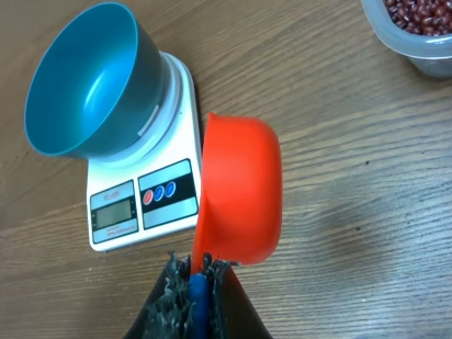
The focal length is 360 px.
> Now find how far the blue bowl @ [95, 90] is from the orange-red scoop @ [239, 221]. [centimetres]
Around 35.3 cm.
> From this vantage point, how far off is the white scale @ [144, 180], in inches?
Around 14.6 in.
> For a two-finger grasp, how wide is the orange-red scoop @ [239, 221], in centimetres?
Around 2.8 cm.
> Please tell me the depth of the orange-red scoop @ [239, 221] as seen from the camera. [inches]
Around 4.8 in.
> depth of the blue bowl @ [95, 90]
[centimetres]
Around 42.9 cm.
